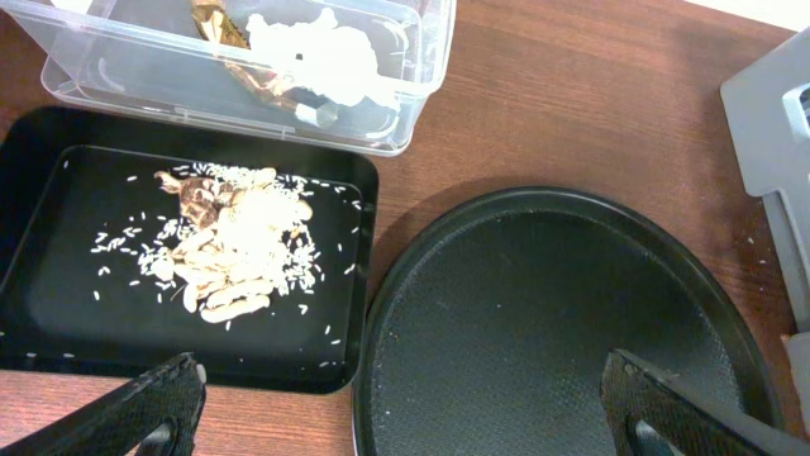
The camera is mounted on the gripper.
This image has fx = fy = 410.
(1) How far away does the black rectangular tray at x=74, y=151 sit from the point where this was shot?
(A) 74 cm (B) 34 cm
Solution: B
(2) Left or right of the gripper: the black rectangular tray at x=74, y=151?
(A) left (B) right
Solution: A
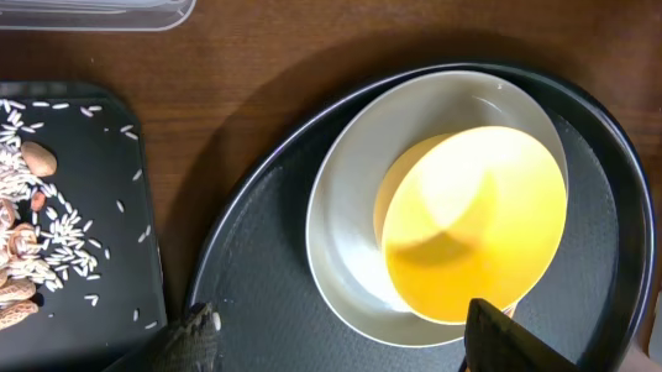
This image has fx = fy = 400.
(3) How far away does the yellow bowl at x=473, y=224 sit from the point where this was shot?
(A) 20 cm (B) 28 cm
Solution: B
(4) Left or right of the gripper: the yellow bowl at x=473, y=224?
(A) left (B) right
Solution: B
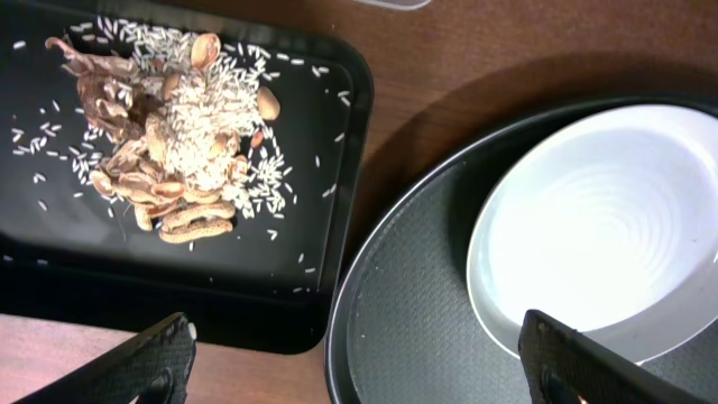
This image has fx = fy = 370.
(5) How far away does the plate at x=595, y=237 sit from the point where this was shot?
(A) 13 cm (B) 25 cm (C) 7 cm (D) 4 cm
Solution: B
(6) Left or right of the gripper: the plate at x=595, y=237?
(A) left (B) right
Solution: B
